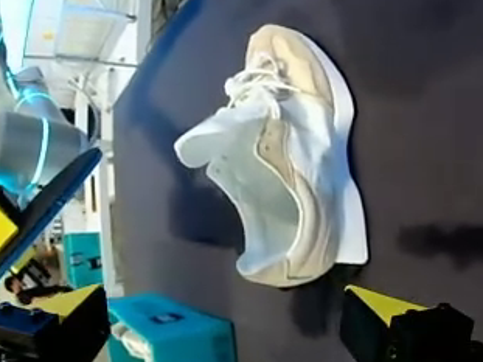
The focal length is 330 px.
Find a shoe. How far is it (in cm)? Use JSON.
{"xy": [271, 148], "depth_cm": 26.9}
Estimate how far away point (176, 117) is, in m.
0.67
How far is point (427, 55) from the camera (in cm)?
24.0
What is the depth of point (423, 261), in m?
0.24
